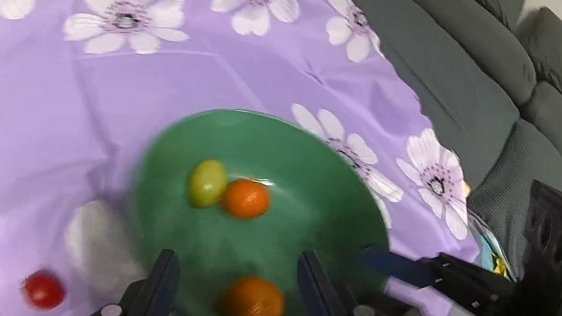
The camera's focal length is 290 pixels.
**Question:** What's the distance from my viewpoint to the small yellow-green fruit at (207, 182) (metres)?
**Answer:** about 0.255 metres

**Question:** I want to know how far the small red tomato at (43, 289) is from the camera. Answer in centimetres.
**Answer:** about 15.4 centimetres

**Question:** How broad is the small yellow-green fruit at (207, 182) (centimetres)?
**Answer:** about 3.7 centimetres

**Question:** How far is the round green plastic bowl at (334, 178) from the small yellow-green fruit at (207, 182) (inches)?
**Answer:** about 4.8 inches

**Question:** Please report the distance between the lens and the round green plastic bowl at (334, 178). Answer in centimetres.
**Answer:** about 27.3 centimetres

